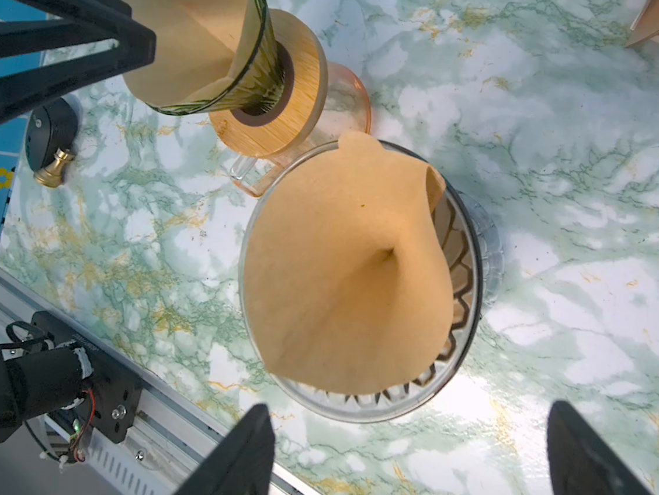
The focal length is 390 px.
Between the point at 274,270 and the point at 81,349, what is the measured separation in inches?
17.63

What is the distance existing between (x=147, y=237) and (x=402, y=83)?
0.342 metres

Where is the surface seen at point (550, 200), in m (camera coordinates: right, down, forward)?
(0.168, -0.033, 0.269)

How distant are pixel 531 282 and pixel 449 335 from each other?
0.538ft

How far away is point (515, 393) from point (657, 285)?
0.126 metres

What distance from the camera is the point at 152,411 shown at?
0.501m

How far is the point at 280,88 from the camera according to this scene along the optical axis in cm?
27.3

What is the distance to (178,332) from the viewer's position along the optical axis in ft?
1.571

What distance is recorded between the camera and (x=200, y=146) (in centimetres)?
45.8

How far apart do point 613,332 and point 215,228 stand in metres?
0.381

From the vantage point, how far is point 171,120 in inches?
18.98

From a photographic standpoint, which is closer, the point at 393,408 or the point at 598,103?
the point at 393,408

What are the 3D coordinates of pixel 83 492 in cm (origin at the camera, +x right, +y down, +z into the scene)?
(-27.5, 26.0, 55.8)

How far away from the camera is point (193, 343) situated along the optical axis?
46.7cm

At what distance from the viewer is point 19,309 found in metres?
0.632

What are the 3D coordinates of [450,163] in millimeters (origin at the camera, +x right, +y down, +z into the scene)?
(102, -66, 309)

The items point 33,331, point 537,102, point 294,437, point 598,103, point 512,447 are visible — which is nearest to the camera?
point 598,103

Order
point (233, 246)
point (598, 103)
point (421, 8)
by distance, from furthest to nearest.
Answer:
point (233, 246) → point (421, 8) → point (598, 103)

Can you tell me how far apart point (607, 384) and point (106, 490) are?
545mm

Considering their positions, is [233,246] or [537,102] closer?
[537,102]

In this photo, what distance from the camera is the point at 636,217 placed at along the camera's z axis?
23.9 cm

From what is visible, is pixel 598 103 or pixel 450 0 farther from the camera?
pixel 450 0

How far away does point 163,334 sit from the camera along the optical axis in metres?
0.491
